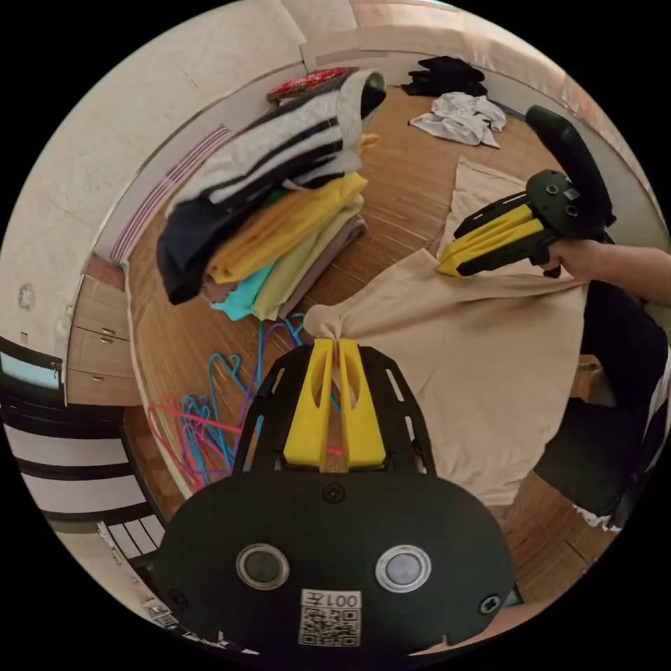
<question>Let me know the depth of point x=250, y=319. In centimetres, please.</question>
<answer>around 34.6 centimetres</answer>
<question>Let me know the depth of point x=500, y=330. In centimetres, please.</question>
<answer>around 20.8 centimetres</answer>
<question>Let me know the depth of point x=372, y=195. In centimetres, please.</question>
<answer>around 33.2 centimetres</answer>
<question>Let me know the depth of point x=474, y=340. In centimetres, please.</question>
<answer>around 22.1 centimetres</answer>
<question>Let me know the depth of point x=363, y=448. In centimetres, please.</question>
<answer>around 6.4 centimetres</answer>
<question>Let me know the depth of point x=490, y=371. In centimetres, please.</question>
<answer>around 20.7 centimetres</answer>
